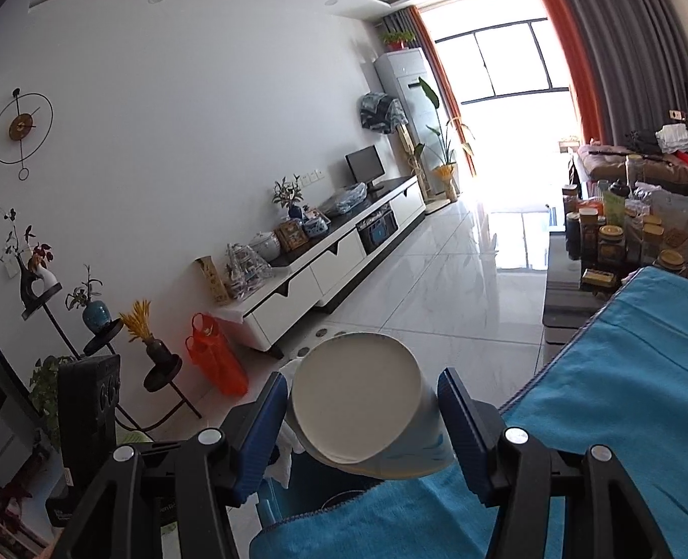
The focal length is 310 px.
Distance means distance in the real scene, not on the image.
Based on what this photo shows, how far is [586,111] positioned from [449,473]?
3.59 m

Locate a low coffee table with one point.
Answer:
(562, 275)

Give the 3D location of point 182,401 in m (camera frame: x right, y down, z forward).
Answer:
(-0.896, 0.648, 1.439)

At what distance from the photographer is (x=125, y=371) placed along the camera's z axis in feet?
4.07

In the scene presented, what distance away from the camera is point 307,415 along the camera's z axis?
4.16 inches

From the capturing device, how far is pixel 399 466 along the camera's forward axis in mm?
99

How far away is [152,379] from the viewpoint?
125.1cm

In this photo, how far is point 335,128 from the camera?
8.038 feet

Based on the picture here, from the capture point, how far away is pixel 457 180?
10.090 ft

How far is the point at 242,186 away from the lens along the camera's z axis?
181.0 cm

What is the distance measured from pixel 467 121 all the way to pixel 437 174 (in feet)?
3.03

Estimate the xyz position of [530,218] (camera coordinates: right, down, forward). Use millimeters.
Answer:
(1488, -520, 2132)

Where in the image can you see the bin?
(298, 496)

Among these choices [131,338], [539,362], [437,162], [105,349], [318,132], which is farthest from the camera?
[437,162]

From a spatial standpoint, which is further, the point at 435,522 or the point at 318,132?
the point at 318,132

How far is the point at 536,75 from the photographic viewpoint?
243.9cm

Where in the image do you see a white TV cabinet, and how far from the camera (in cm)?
(328,264), 190.5 cm

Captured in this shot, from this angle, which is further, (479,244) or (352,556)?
(479,244)

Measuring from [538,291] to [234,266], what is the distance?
1638 millimetres

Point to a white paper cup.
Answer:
(358, 400)

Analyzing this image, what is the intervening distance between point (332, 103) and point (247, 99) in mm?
898
